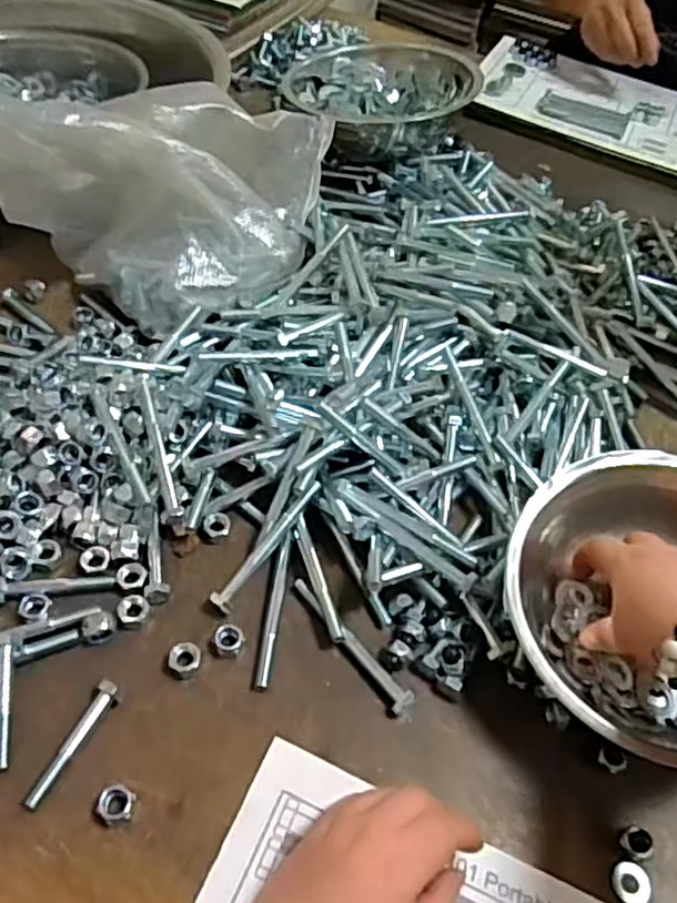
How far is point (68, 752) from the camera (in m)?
0.382
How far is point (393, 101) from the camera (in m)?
0.760
